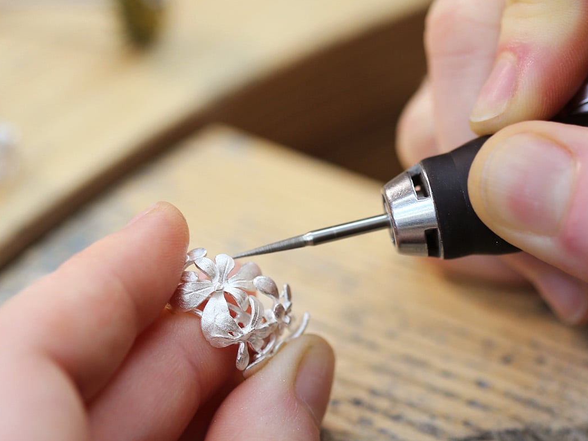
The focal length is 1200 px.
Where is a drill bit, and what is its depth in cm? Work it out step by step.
Position in the image: (322, 236)
Edges: (233, 258), (389, 219)
Apparent span = √((389 - 233)² + (258 - 219)²) = 161 px
True span ≈ 2.3 cm
Distance from the camera = focal length · true span / apparent span = 1200 · 2.3 / 161 = 17.1 cm
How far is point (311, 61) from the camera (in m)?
0.249
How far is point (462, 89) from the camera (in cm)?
19.1
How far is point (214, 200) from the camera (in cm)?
21.6
